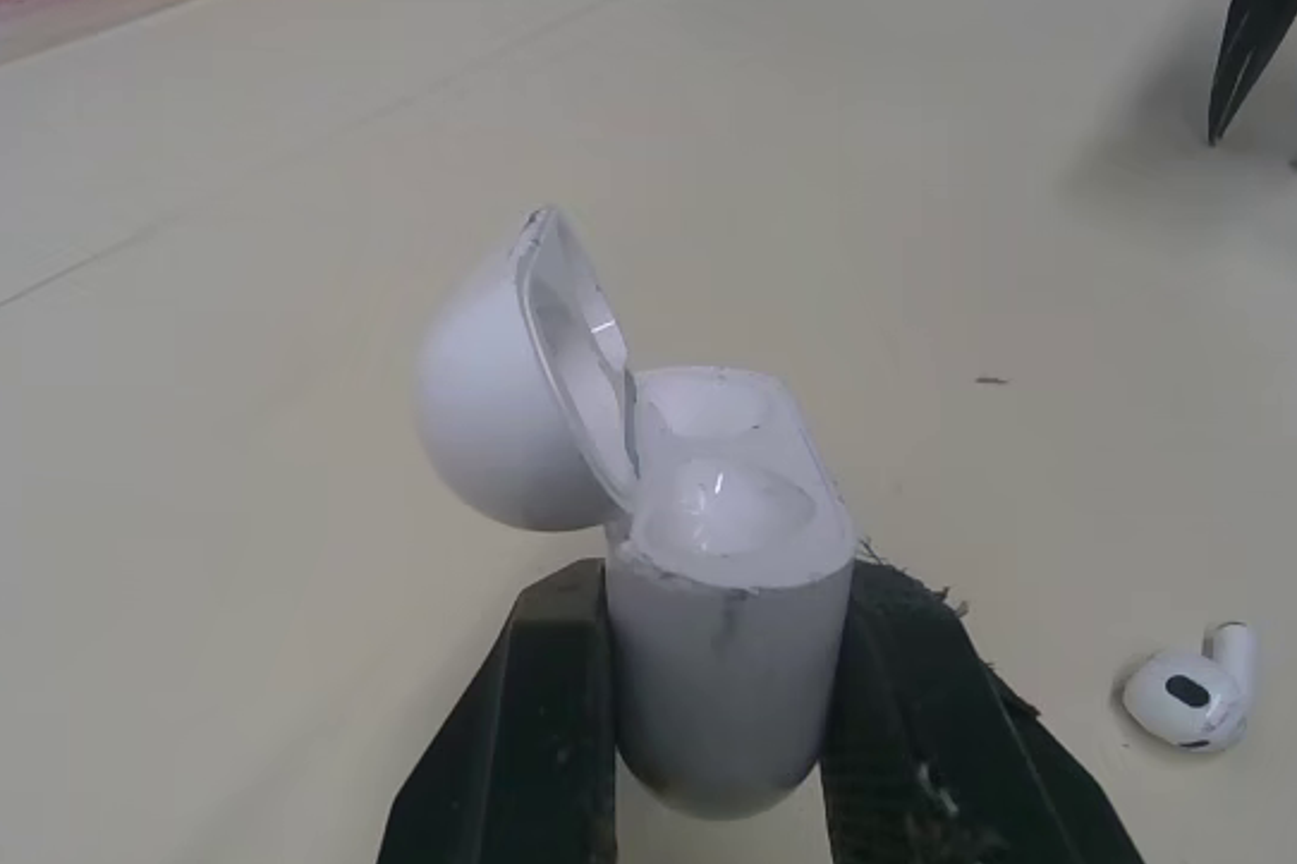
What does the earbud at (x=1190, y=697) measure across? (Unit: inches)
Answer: about 0.7in
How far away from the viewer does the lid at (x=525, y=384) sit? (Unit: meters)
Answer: about 0.075m
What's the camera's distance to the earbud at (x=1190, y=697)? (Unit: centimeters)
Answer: about 17.0cm
